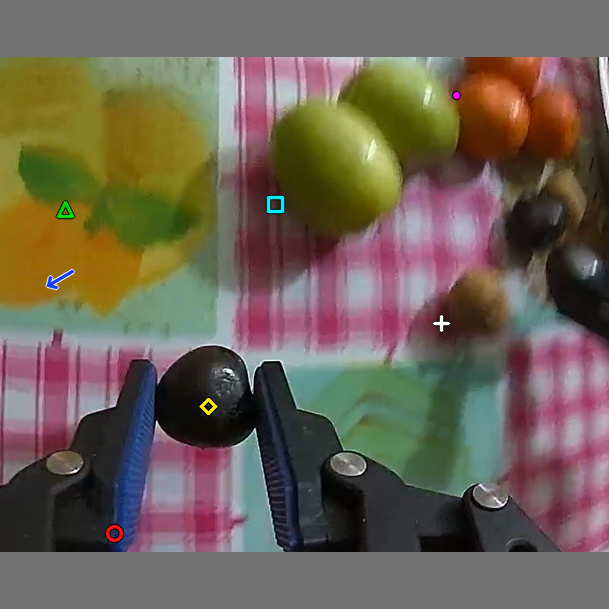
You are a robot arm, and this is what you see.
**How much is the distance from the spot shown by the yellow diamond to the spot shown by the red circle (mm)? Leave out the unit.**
55

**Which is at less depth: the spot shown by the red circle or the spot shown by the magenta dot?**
spot shown by the red circle

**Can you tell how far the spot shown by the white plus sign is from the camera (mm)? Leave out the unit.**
195

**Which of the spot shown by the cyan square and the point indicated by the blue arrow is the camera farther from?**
spot shown by the cyan square

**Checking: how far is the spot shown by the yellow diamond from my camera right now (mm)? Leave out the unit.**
116

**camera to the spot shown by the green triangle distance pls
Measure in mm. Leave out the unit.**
153

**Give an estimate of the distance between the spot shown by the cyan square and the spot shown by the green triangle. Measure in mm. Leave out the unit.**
78

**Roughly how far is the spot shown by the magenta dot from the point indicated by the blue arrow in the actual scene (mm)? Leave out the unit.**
186

